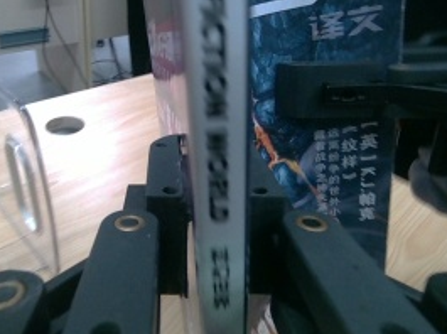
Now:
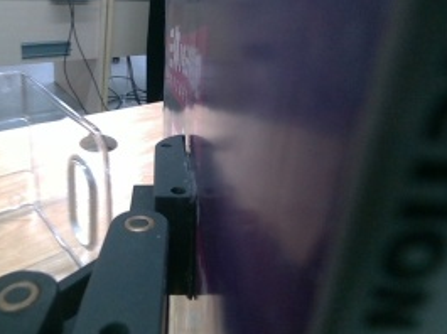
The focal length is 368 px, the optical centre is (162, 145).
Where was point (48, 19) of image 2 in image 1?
[21, 5]
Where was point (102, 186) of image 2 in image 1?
[35, 166]
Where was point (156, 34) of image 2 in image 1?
[135, 12]
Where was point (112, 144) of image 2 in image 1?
[78, 125]
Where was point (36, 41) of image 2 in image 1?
[12, 29]
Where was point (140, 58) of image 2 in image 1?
[123, 38]
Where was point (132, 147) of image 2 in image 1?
[97, 127]
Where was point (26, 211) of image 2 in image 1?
out of view
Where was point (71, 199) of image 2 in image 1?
[16, 184]
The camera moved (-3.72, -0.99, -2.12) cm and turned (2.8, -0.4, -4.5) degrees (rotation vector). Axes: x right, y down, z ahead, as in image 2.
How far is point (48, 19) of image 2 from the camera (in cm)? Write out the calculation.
Same point in image 1: (21, 5)
Lens distortion: small
With the camera's turn undone = (21, 5) rotated by (-2.8, 0.4, 4.5) degrees = (37, 15)
Shift in x = 37 - 48 = -11 px
Pixels from centre = 37 - 162 = -125 px
Depth = (focal length × move right - pixels from centre × move ahead) / shift = (368 × (-3.72) - (-125) × (-2.12)) / (-11) = (-1368.96 - 265) / (-11) = -1633.96 / (-11) = 148.5 cm
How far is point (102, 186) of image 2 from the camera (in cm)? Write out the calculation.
Same point in image 1: (35, 166)
Lens distortion: small
With the camera's turn undone = (35, 166) rotated by (-2.8, 0.4, 4.5) degrees = (35, 174)
Shift in x = 35 - 102 = -67 px
Pixels from centre = 35 - 162 = -127 px
Depth = (focal length × move right - pixels from centre × move ahead) / shift = (368 × (-3.72) - (-127) × (-2.12)) / (-67) = (-1368.96 - 269.24) / (-67) = -1638.2 / (-67) = 24.5 cm
